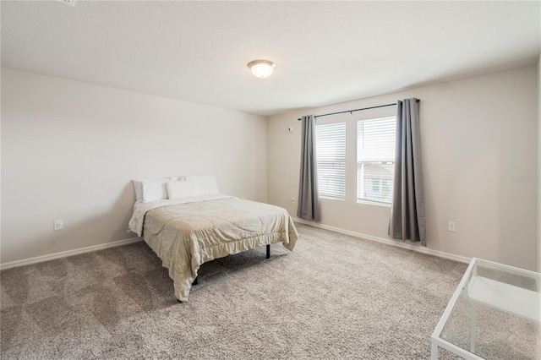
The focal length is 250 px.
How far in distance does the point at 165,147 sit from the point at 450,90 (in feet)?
13.4

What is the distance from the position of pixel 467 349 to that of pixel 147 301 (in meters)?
2.20

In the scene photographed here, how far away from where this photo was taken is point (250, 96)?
12.5ft

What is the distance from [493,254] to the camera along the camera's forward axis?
279cm

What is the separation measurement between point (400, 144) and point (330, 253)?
1.76m

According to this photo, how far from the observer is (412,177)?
3.24 m

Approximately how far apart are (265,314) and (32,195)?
3050 millimetres

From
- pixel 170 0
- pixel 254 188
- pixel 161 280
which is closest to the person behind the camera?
pixel 170 0

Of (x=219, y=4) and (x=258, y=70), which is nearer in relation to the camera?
(x=219, y=4)

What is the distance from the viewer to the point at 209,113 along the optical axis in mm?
4477

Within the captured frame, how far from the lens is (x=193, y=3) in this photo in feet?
5.36

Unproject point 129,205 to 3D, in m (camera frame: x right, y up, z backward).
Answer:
(-2.08, -0.38, -3.63)

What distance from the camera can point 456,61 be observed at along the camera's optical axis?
2471 mm

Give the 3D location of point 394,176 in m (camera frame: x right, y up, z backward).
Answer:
(1.72, 0.05, -3.42)

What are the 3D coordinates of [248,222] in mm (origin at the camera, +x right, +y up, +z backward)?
(-243, -462, -2660)

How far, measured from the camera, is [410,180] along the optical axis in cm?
323

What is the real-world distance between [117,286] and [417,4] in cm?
335

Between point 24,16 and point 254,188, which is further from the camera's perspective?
point 254,188

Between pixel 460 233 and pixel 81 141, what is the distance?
494cm

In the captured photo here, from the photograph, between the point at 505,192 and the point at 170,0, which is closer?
the point at 170,0

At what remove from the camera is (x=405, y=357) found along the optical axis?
1.50 meters

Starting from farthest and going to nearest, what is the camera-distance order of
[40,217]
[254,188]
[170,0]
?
1. [254,188]
2. [40,217]
3. [170,0]

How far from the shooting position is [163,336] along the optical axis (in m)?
1.68
